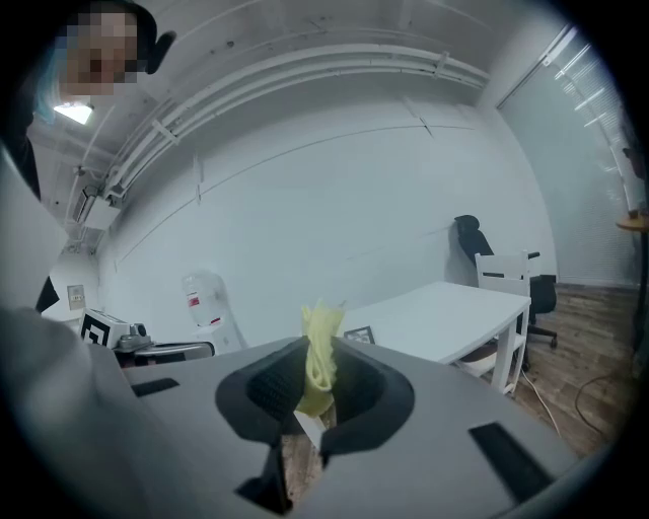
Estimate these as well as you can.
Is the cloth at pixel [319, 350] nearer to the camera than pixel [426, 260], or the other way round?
The cloth at pixel [319, 350].
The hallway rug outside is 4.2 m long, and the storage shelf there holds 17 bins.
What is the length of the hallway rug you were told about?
The hallway rug is 4.2 m long.
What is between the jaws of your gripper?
A bunched, pale yellow piece of cloth-like material is between the jaws.
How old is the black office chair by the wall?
I can't tell the chair's age from this photo.
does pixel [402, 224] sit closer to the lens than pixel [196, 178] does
Yes.
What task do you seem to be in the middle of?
I seem to be picking up or moving a soft item near a white table.
